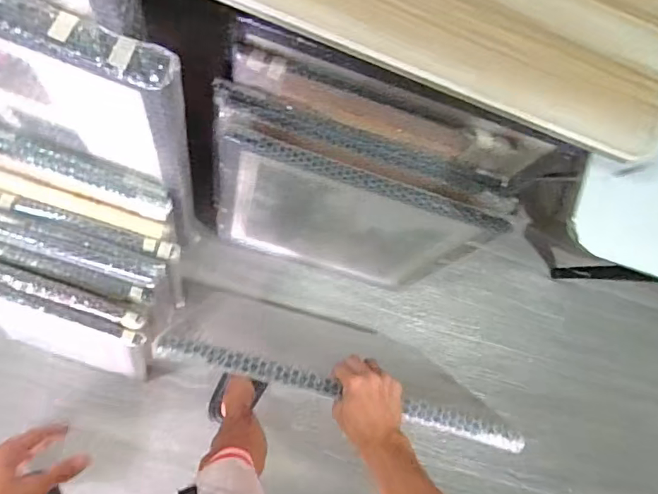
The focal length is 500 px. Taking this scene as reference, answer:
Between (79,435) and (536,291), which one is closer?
(79,435)

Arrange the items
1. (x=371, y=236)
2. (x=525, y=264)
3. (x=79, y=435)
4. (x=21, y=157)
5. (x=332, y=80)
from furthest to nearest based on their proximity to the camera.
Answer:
1. (x=525, y=264)
2. (x=79, y=435)
3. (x=371, y=236)
4. (x=21, y=157)
5. (x=332, y=80)

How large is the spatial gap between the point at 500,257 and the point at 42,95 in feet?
3.644

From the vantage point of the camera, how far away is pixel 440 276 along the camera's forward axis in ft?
4.161

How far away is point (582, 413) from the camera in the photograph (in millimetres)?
1424

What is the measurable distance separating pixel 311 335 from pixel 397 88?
0.539 m

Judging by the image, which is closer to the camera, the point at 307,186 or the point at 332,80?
the point at 332,80

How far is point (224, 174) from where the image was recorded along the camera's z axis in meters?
0.840

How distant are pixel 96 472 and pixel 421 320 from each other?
2.816 feet

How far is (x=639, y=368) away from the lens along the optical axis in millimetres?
1403

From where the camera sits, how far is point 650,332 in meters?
1.386

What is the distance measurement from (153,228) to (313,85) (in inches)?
14.01

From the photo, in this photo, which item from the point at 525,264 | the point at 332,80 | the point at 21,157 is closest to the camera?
the point at 332,80

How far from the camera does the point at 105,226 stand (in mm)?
807

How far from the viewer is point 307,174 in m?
0.756

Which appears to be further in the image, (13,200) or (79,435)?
(79,435)

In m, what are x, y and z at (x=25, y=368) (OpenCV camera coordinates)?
(-0.708, 0.284, 1.156)

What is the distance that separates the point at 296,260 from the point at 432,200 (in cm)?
49.7

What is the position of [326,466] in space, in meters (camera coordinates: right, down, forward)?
(-0.007, 0.598, 1.354)

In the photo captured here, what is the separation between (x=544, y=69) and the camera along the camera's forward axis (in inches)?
21.14

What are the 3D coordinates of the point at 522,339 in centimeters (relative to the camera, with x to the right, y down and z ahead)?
(54.8, 26.2, 140.9)

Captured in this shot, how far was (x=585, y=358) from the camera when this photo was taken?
1397mm

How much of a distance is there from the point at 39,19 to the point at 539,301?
129.2cm
